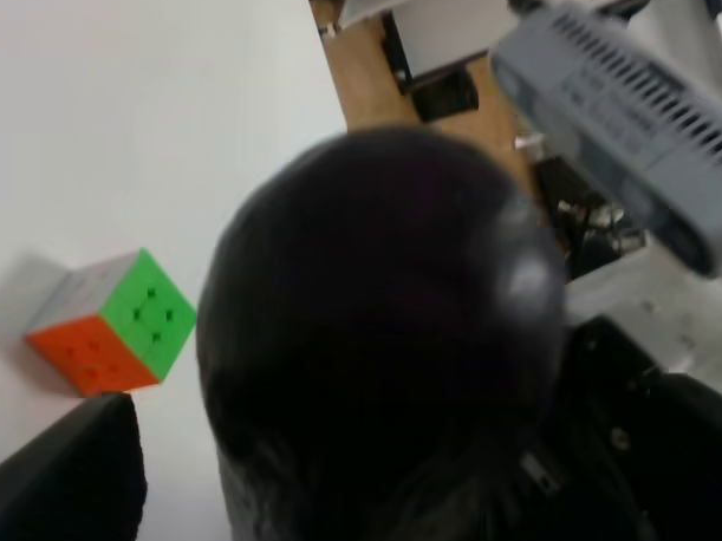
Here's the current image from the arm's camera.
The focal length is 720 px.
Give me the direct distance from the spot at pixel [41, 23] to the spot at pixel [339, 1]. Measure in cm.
242.5 cm.
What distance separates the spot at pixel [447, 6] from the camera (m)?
3.125 m.
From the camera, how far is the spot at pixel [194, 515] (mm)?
463 mm.
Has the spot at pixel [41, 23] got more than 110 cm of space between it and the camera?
No.
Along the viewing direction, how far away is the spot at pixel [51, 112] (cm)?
43.8 cm.
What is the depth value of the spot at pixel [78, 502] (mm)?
98 mm.
